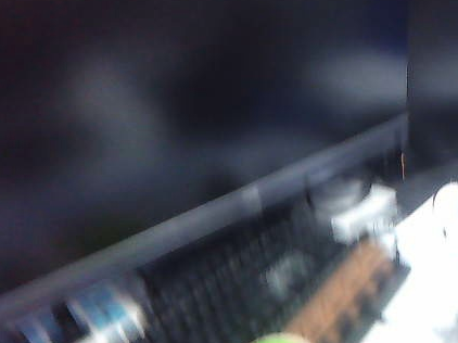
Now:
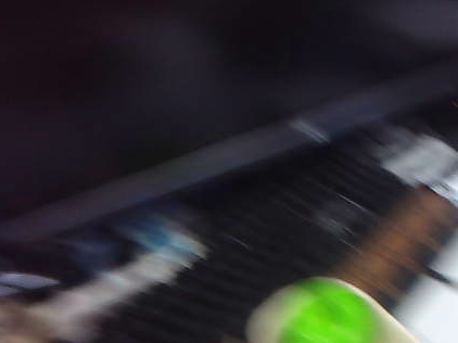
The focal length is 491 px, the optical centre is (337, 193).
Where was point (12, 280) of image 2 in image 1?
out of view
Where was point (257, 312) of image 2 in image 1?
out of view
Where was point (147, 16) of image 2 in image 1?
[79, 114]
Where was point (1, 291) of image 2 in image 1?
out of view
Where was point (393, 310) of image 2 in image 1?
out of view
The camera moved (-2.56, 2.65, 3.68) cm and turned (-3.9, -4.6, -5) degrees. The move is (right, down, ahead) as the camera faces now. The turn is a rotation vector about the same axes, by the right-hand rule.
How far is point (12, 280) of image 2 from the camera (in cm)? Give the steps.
In image 1: out of view, so can't triangulate
Depth ~ 34.6 cm
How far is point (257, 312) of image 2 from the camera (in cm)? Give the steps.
In image 1: out of view, so can't triangulate
Depth ~ 46.9 cm
